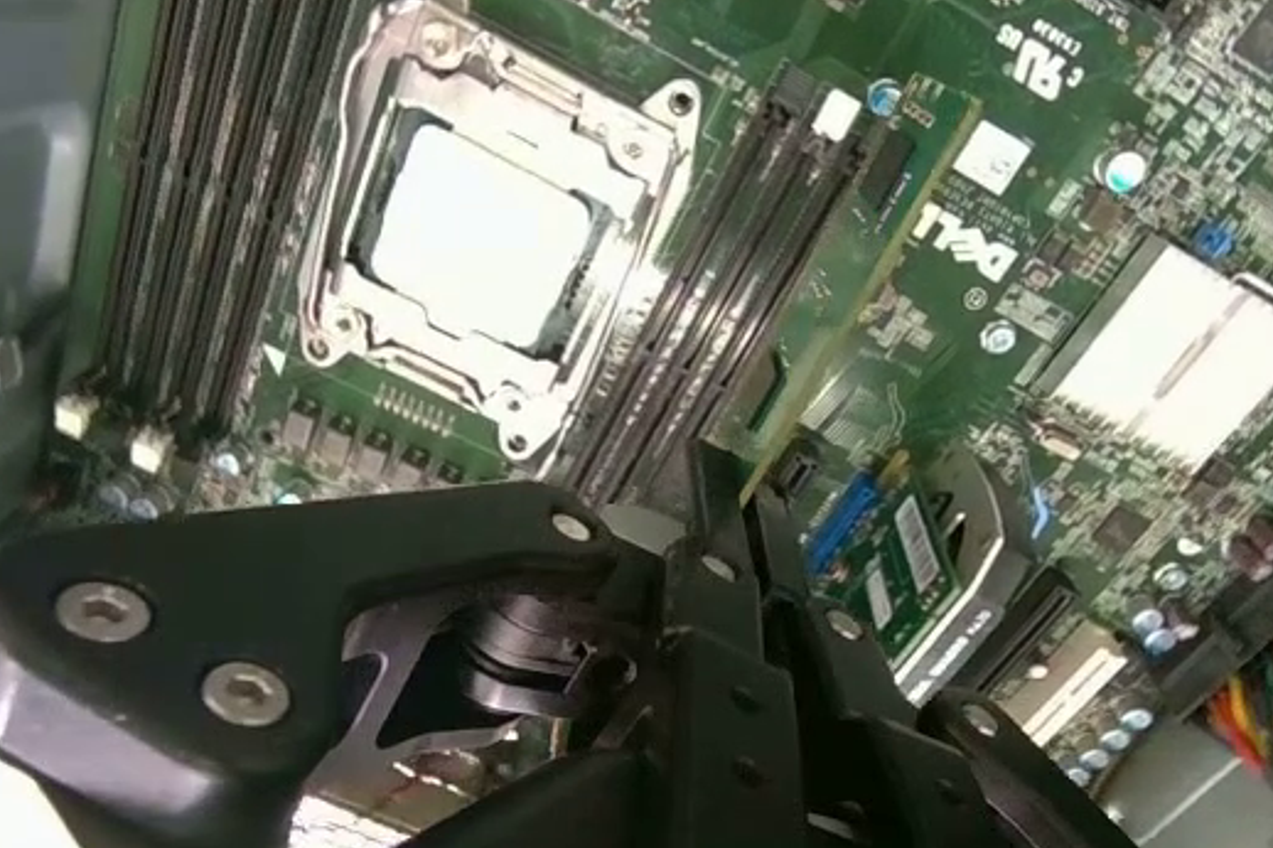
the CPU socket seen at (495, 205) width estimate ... 0.075 meters
